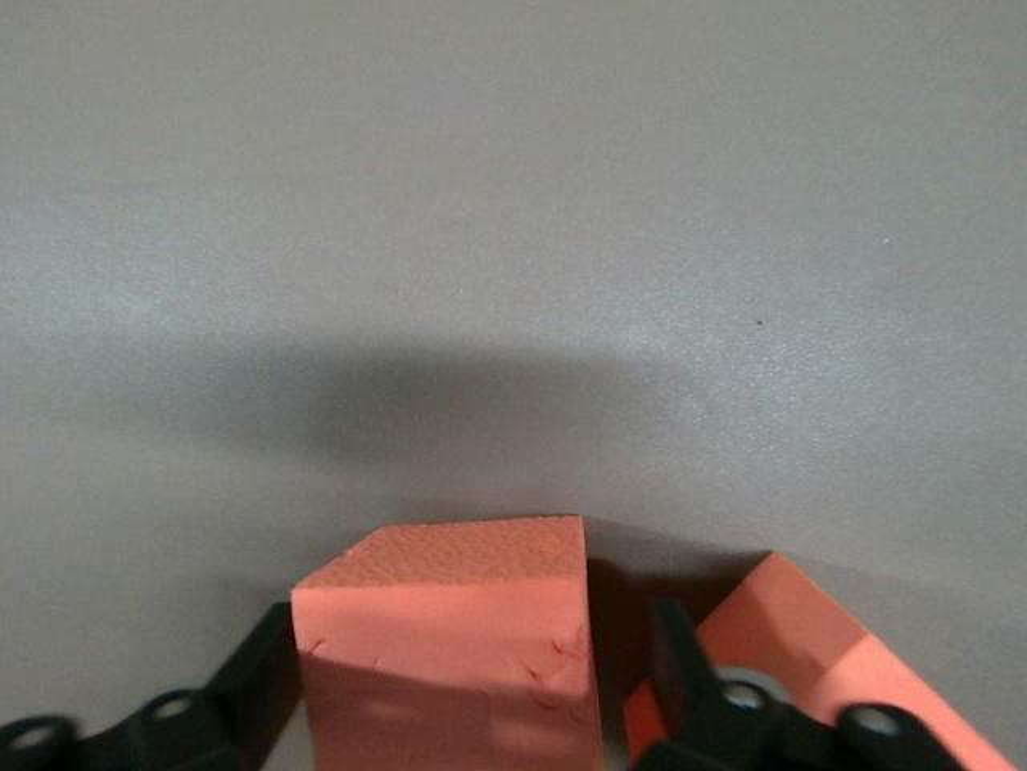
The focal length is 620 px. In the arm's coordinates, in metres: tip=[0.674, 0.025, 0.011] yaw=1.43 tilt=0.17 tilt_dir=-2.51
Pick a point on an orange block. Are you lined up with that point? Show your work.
Orange block: pixel (442, 635)
Spot straight below the gripper: (476, 614)
Offset right in the picture ~ 0.001 m
Offset up in the picture ~ 0.011 m (measured parallel to the ground, though from here the point appears below the landing spot)
Picture right, in the arm's axes = (cos(yaw), sin(yaw)) = (cos(1.43), sin(1.43)) = (0.140, 0.990)
Picture up, in the arm's axes = (-sin(yaw), cos(yaw)) = (-0.990, 0.140)
Move = offset right * picture right + offset up * picture up = 0.001 * (0.140, 0.990) + 0.011 * (-0.990, 0.140) = (-0.011, 0.003) m
Goal = tip + move = (0.674, 0.025) + (-0.011, 0.003) = (0.663, 0.028) m
Distance to move = sqrt((-0.011)**2 + 0.003**2) = 0.011 m
Lined up (within 0.02 m)? 0.011 < 0.02, so yes
